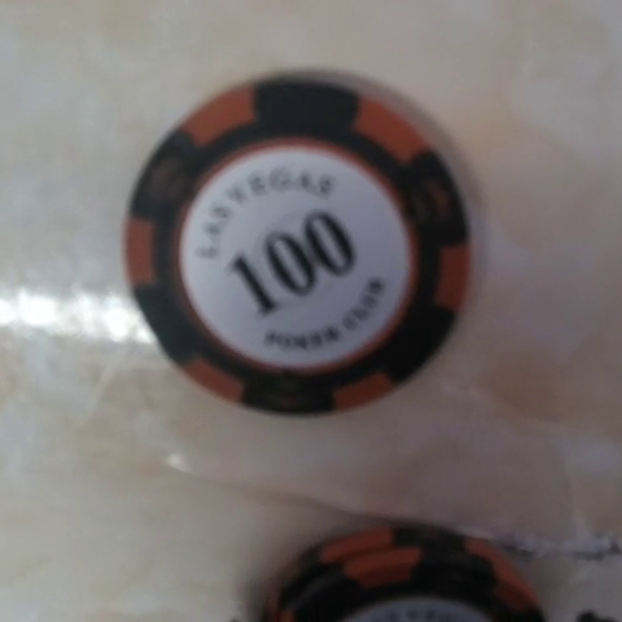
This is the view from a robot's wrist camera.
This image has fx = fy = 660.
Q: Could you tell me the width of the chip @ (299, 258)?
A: 0.040 m
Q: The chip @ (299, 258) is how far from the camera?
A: Roughly 0.077 m from the viewpoint.
